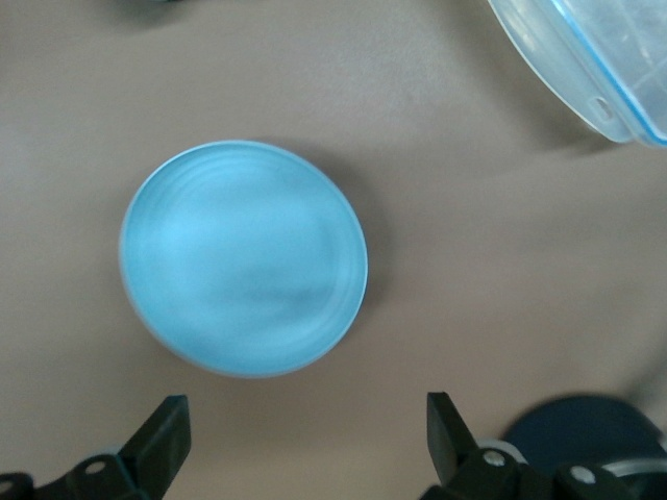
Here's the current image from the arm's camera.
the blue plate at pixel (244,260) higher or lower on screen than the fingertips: higher
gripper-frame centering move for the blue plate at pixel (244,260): 6.4 cm to the left, then 3.1 cm up
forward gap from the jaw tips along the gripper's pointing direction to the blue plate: 18.0 cm
